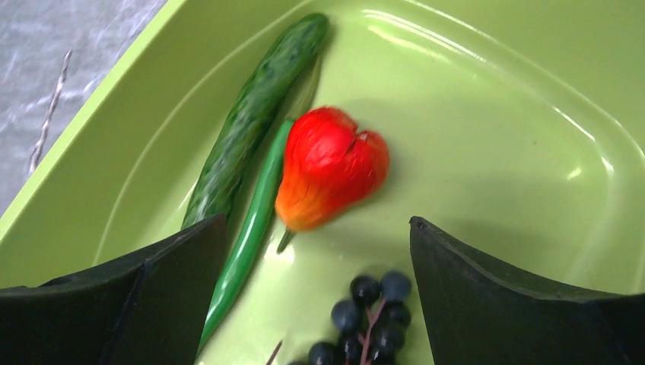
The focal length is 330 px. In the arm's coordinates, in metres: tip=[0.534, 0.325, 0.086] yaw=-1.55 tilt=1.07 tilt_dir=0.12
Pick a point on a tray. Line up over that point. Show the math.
Tray: at (456, 42)
Going straight down, the gripper lands at: (337, 228)
Gap right in the image ≈ 0.079 m
Gap up in the image ≈ 0.116 m
Image right, in the arm's axes = (cos(yaw), sin(yaw)) = (cos(-1.55), sin(-1.55)) = (0.021, -1.000)
Image up, in the arm's axes = (-sin(yaw), cos(yaw)) = (1.000, 0.021)
Move = gap right × image right + gap up × image up = 0.079 × (0.021, -1.000) + 0.116 × (1.000, 0.021) = (0.118, -0.077) m
New position = tip + move = (0.534, 0.325) + (0.118, -0.077) = (0.652, 0.248) m
Length of the move = √(0.118² + (-0.077)²) = 0.141 m
Lined up to begin with (within 0.02 m)? 0.141 ≥ 0.02, so no
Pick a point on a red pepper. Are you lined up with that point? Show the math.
Red pepper: at (331, 179)
Going straight down, the gripper lands at: (337, 228)
Gap right in the image ≈ 0.003 m
Gap up in the image ≈ 0.023 m
Image right, in the arm's axes = (cos(yaw), sin(yaw)) = (cos(-1.55), sin(-1.55)) = (0.021, -1.000)
Image up, in the arm's axes = (-sin(yaw), cos(yaw)) = (1.000, 0.021)
Move = gap right × image right + gap up × image up = 0.003 × (0.021, -1.000) + 0.023 × (1.000, 0.021) = (0.023, -0.003) m
New position = tip + move = (0.534, 0.325) + (0.023, -0.003) = (0.557, 0.322) m
Length of the move = √(0.023² + (-0.003)²) = 0.023 m
Lined up (within 0.02 m)? 0.023 ≥ 0.02, so no
